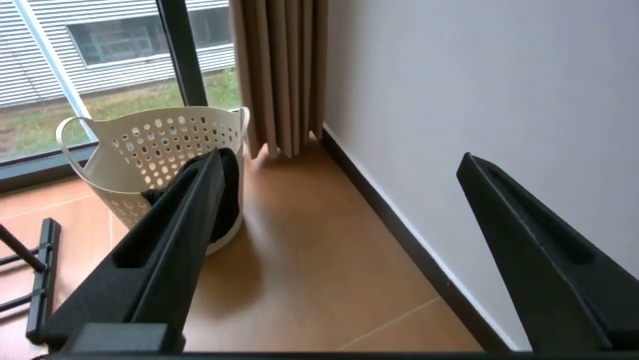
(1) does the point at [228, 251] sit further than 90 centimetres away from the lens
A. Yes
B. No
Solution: A.
